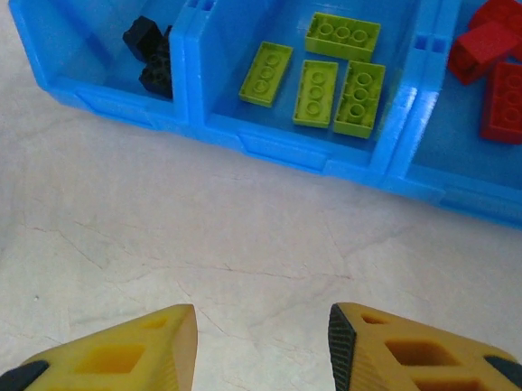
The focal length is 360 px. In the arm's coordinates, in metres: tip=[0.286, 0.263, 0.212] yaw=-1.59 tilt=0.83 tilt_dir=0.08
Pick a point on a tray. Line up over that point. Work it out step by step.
Tray: pixel (279, 144)
Spot straight below the gripper: (288, 325)
Error right in the picture: about 0.000 m
Error up in the picture: about 0.128 m
Picture right, in the arm's axes = (cos(yaw), sin(yaw)) = (cos(-1.59), sin(-1.59)) = (-0.019, -1.000)
Picture up, in the arm's axes = (-sin(yaw), cos(yaw)) = (1.000, -0.019)
Move = error right * picture right + error up * picture up = 0.000 * (-0.019, -1.000) + 0.128 * (1.000, -0.019) = (0.128, -0.002) m
Goal = tip + move = (0.286, 0.263) + (0.128, -0.002) = (0.414, 0.261) m
Distance to move = sqrt(0.128^2 + (-0.002)^2) = 0.128 m
Lined up to begin with (within 0.02 m)? 0.128 >= 0.02, so no
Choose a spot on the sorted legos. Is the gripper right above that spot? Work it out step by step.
Sorted legos: pixel (315, 91)
Spot straight below the gripper: (288, 325)
Error right in the picture: about 0.032 m
Error up in the picture: about 0.201 m
Picture right, in the arm's axes = (cos(yaw), sin(yaw)) = (cos(-1.59), sin(-1.59)) = (-0.019, -1.000)
Picture up, in the arm's axes = (-sin(yaw), cos(yaw)) = (1.000, -0.019)
Move = error right * picture right + error up * picture up = 0.032 * (-0.019, -1.000) + 0.201 * (1.000, -0.019) = (0.200, -0.036) m
Goal = tip + move = (0.286, 0.263) + (0.200, -0.036) = (0.486, 0.227) m
Distance to move = sqrt(0.200^2 + (-0.036)^2) = 0.203 m
Lined up (within 0.02 m)? 0.203 >= 0.02, so no
